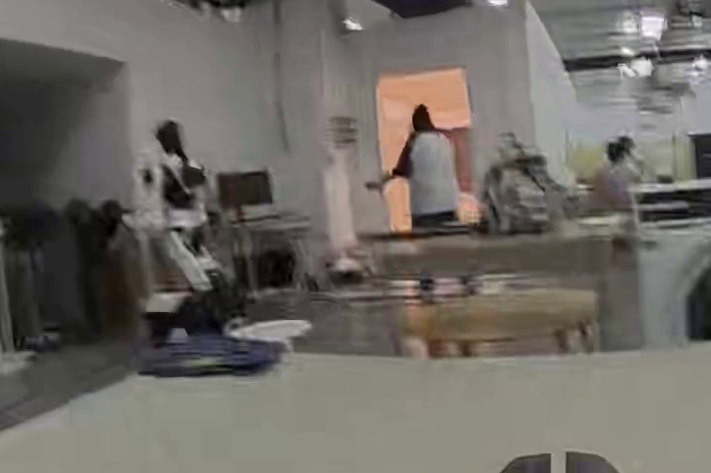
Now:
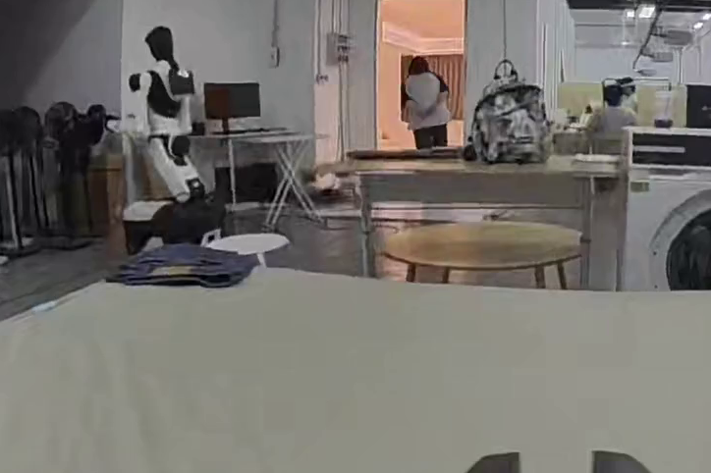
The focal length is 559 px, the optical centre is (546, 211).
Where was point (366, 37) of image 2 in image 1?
[369, 118]
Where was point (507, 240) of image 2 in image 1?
[524, 309]
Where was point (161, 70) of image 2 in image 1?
[172, 163]
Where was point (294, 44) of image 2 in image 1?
[299, 130]
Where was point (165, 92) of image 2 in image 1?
[177, 185]
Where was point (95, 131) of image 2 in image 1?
[111, 226]
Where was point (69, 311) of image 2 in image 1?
[104, 403]
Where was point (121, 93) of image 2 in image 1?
[134, 188]
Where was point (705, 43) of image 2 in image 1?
[703, 91]
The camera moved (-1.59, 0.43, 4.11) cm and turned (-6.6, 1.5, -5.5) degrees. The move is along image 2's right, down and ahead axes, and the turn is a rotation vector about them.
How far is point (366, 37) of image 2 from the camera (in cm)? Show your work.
Same point in image 1: (369, 118)
Lens distortion: too large to triangulate
Estimated depth: about 640.9 cm
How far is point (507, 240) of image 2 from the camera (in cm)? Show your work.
Same point in image 1: (524, 309)
Lens distortion: small
With the camera's turn undone = (524, 309) rotated by (6.6, -1.5, 5.5) degrees = (504, 241)
Disparity in x = 504 - 507 = -3 px, too small to triangulate
Estimated depth: about 195.3 cm
